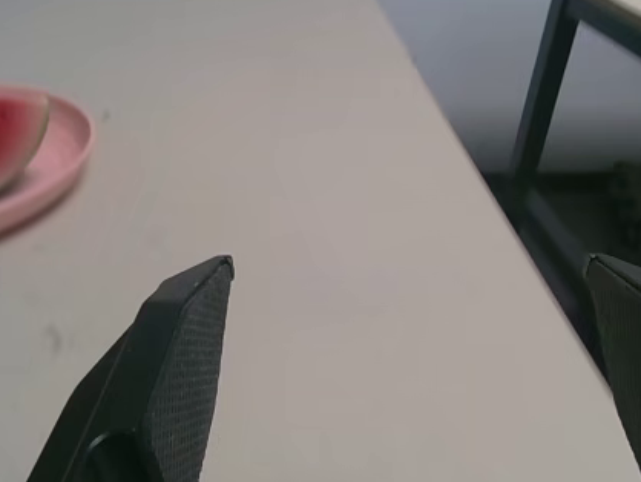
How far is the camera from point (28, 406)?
0.24 meters

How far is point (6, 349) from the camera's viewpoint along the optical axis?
264 millimetres

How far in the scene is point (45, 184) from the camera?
322 mm

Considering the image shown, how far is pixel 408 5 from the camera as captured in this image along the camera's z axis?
94.7cm

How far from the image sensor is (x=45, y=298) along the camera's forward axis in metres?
0.29

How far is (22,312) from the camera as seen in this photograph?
0.28 m

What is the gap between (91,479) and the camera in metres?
0.08

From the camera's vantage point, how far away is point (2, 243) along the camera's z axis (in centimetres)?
31.2
